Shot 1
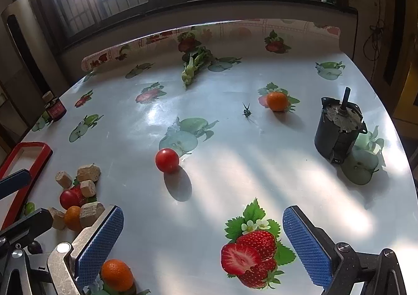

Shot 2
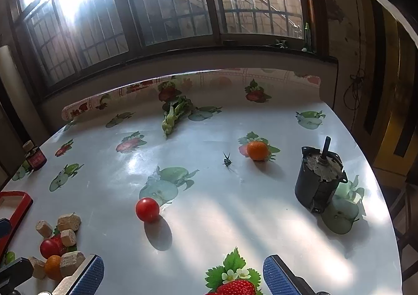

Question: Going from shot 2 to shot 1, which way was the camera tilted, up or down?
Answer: down

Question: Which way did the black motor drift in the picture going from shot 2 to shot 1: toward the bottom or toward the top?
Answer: toward the top

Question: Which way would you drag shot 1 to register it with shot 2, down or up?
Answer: down

